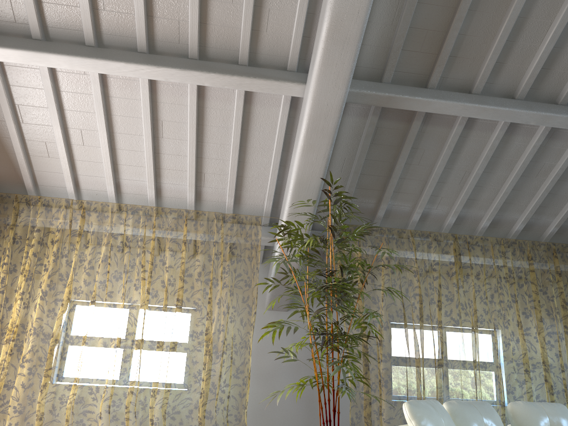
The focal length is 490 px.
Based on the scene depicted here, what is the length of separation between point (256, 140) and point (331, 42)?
61.5 inches

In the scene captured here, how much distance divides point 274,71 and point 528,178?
10.1 ft

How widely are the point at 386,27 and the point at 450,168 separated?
5.88ft

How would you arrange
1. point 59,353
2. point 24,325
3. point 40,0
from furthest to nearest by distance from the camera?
point 24,325
point 59,353
point 40,0

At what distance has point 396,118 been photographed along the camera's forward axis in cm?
477

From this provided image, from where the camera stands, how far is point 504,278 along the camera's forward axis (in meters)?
10.6

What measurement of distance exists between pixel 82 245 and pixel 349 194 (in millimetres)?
10253

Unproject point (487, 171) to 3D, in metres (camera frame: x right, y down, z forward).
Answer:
(2.18, -0.44, 5.27)

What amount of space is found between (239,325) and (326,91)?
8.93 meters

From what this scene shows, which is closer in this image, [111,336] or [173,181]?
[173,181]

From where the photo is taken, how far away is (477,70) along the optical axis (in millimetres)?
4408

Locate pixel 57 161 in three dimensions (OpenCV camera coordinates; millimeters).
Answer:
(-2341, -536, 5082)

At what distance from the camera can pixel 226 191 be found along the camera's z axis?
541 cm

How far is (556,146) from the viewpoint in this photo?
16.5 ft

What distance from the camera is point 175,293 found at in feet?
40.4

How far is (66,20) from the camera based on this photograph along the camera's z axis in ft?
13.2

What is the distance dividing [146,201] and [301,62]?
7.82 ft

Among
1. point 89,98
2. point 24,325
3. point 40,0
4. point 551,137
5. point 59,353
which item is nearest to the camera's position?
point 40,0

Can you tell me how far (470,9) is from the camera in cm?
401

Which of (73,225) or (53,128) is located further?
(73,225)

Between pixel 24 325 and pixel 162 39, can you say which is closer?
pixel 162 39

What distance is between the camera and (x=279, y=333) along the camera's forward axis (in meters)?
4.08

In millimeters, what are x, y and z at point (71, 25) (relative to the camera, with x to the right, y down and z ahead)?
(-1758, -1547, 4065)
